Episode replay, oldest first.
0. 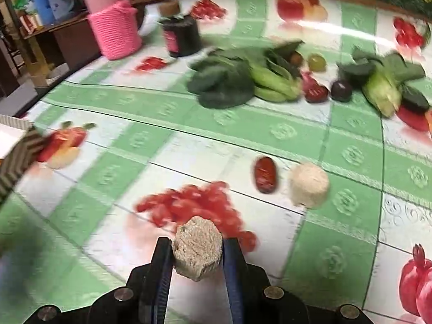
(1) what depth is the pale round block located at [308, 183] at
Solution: 15.8cm
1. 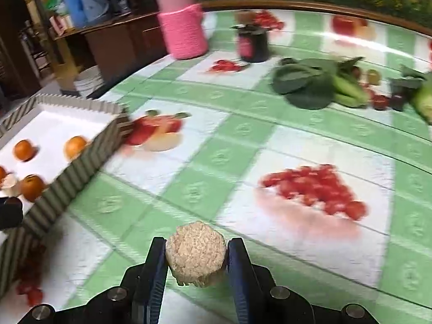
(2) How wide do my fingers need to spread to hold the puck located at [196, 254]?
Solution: 2.7cm
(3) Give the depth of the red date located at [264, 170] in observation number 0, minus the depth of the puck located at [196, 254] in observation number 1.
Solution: 6.8cm
